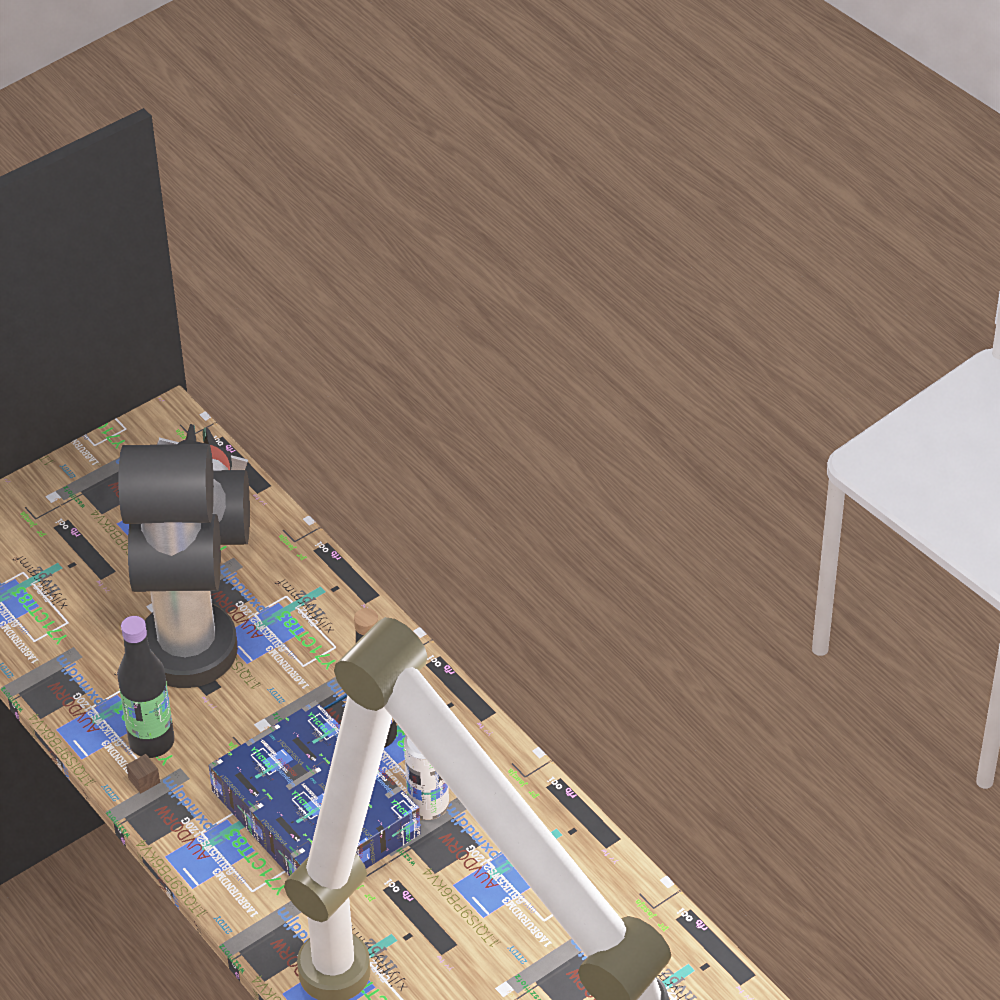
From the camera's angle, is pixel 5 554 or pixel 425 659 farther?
pixel 5 554

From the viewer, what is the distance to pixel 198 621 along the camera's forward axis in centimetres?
387.7

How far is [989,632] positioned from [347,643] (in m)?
1.537

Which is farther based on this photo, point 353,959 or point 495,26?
point 495,26

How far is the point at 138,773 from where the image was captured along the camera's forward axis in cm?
379.3

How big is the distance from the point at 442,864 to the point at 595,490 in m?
1.698

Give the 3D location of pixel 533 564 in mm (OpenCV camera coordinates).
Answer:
(59, 114, 5219)

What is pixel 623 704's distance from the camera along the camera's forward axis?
16.412 ft

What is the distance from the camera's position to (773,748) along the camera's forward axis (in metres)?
4.935

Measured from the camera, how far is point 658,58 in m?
6.169

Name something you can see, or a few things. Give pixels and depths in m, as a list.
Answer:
- bottle (144, 693): 3.751 m

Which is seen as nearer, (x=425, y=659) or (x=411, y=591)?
(x=425, y=659)

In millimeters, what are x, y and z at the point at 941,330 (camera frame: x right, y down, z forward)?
(835, -321, 5607)

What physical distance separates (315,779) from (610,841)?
15.01 inches

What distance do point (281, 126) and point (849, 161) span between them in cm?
115.2

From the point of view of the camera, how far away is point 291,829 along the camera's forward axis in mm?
3696

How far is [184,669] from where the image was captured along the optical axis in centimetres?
390.2

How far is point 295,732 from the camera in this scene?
3800mm
